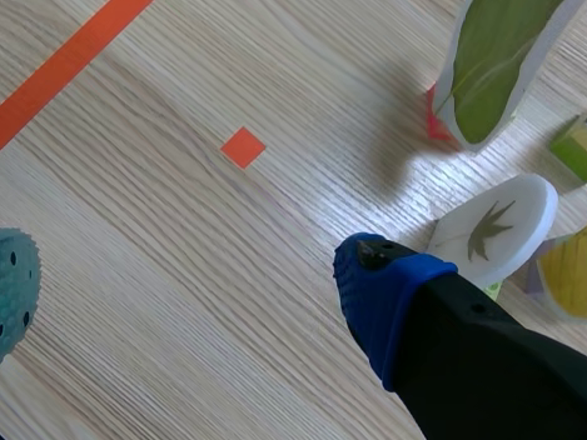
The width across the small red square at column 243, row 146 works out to 19 mm.
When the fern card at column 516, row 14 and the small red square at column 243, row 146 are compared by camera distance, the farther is the small red square.
